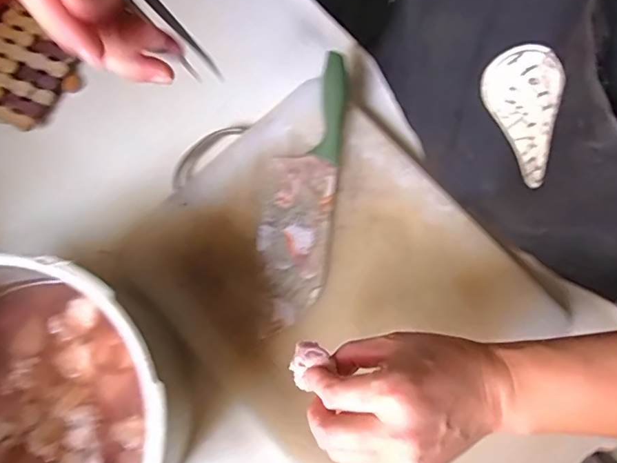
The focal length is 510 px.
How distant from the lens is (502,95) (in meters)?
0.28

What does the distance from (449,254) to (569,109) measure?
279 millimetres

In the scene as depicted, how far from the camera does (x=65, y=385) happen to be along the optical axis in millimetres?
430

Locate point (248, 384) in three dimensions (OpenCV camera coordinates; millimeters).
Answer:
(-55, 140, 471)

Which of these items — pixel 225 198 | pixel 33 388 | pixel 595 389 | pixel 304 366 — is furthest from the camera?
pixel 225 198

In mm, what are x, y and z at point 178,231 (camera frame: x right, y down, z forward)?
(-124, 0, 493)

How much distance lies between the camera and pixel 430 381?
0.30 meters

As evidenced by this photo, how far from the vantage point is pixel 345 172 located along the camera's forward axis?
1.640 feet

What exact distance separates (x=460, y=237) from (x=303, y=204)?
15.5 cm

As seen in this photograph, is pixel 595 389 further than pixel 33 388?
No

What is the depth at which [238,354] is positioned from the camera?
18.59 inches

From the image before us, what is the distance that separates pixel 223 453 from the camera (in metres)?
0.48

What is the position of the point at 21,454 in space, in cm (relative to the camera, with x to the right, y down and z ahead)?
(-23.0, 17.9, 41.9)

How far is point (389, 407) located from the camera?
11.65 inches

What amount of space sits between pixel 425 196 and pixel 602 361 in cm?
23.1

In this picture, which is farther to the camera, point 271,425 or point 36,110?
point 36,110

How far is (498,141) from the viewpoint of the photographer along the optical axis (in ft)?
0.97

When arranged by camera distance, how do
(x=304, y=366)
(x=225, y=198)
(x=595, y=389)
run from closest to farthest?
1. (x=595, y=389)
2. (x=304, y=366)
3. (x=225, y=198)

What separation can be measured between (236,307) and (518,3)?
34.4cm

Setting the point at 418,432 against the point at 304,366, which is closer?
the point at 418,432

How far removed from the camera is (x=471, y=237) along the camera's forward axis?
0.49 meters

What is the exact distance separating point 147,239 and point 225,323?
0.11m

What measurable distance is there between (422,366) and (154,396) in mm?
175
